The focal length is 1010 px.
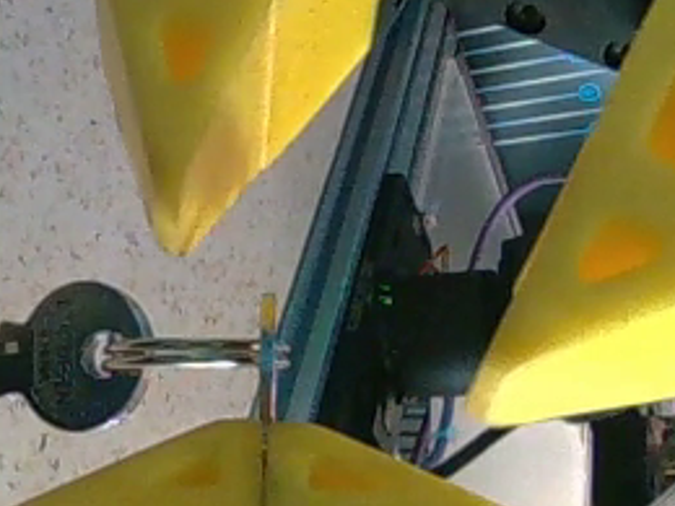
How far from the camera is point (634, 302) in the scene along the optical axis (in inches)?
3.39

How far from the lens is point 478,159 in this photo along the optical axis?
81.1 centimetres

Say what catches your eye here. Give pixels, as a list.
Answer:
- key ring [172,354]

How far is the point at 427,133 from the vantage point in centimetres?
67.9

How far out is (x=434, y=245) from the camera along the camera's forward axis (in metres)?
0.680

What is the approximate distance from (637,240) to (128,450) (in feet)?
0.905

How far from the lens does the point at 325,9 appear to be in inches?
4.38

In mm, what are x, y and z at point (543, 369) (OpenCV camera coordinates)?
(17, 9, 88)

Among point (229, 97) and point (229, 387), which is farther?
point (229, 387)

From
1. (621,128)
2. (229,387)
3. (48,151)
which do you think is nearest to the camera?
(621,128)

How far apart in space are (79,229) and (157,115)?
23.8 cm

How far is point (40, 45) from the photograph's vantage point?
30.6cm

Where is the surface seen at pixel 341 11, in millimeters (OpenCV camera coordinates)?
(0, -29, 118)

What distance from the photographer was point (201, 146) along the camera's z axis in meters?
0.091

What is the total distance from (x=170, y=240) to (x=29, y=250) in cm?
21.3

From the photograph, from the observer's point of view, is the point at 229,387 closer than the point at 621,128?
No

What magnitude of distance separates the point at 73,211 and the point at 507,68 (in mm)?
539

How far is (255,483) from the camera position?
0.080 metres
